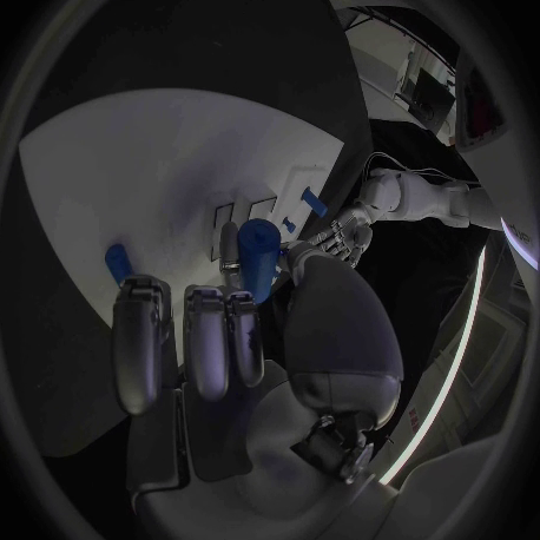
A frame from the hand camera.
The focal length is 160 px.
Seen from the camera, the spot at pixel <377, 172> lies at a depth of 13.1 inches.
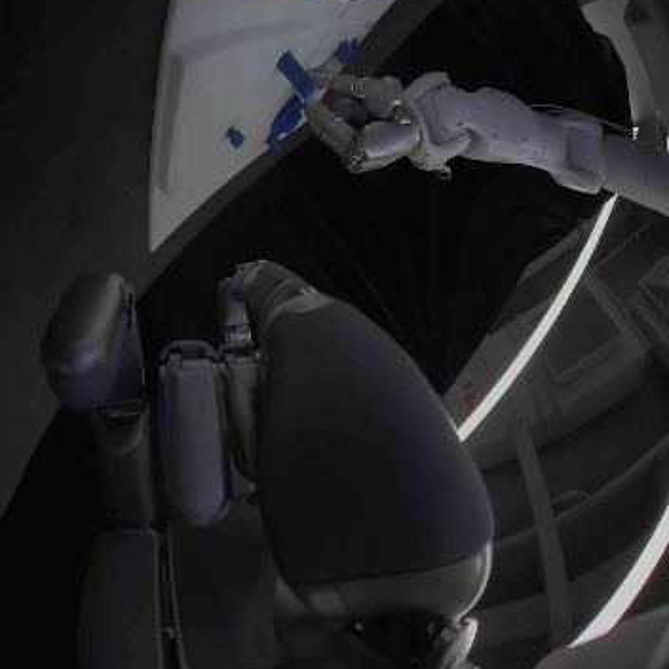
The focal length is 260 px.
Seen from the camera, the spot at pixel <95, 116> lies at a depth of 2.9 inches.
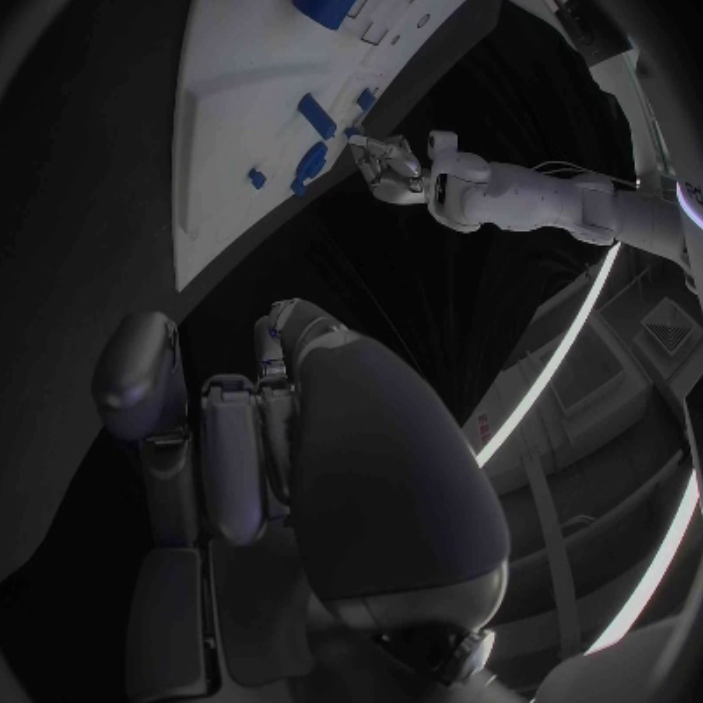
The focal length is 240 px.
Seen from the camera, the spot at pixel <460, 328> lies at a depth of 45.9 inches.
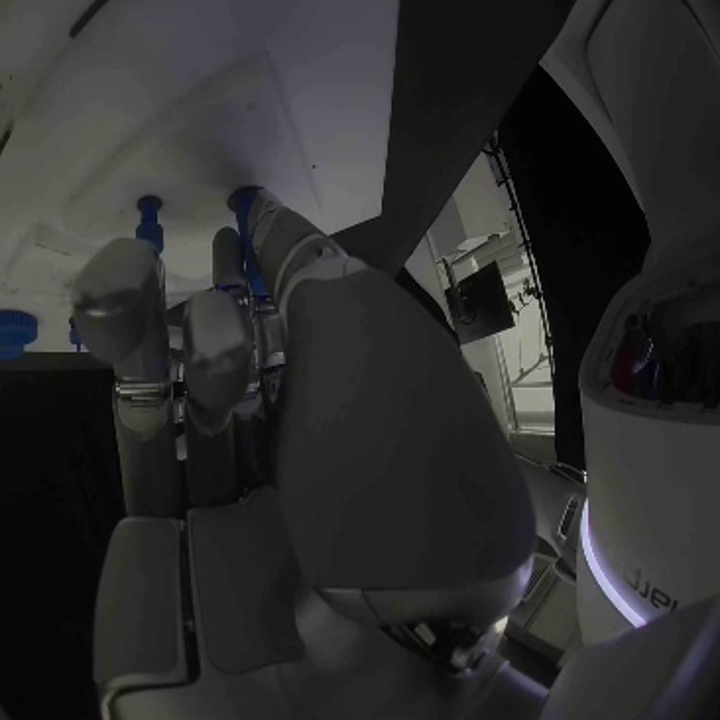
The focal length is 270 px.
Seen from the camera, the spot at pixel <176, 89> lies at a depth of 1.9 inches.
